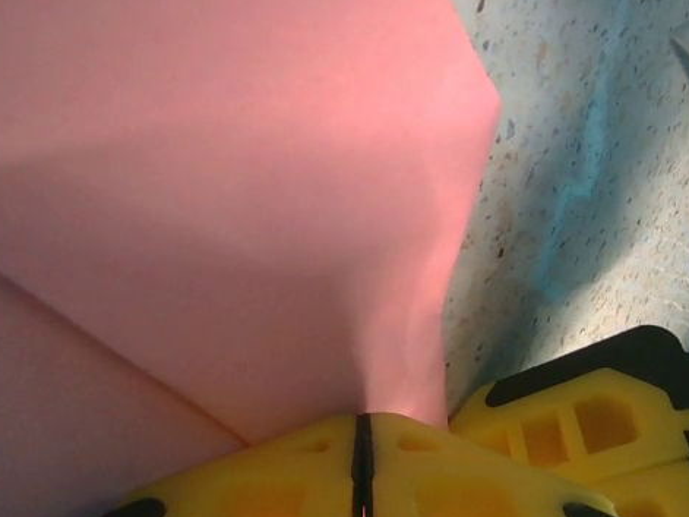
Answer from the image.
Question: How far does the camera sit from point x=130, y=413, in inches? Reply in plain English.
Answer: Approximately 2.5 inches.

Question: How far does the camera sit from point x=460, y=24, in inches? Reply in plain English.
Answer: Approximately 3.0 inches.

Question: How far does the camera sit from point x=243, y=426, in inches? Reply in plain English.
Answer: Approximately 3.1 inches.

